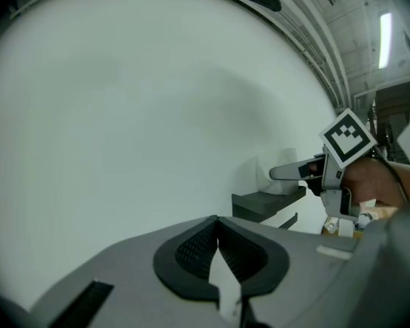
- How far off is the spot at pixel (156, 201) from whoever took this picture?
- Depth: 0.185 m.
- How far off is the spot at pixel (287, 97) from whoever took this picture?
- Depth: 0.367 m.
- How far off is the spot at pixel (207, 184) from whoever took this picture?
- Depth: 0.220 m.
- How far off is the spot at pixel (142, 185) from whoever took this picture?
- Depth: 0.178 m.
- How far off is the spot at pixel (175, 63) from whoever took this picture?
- Depth: 0.203 m.
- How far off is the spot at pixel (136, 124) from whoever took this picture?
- Depth: 0.177 m.
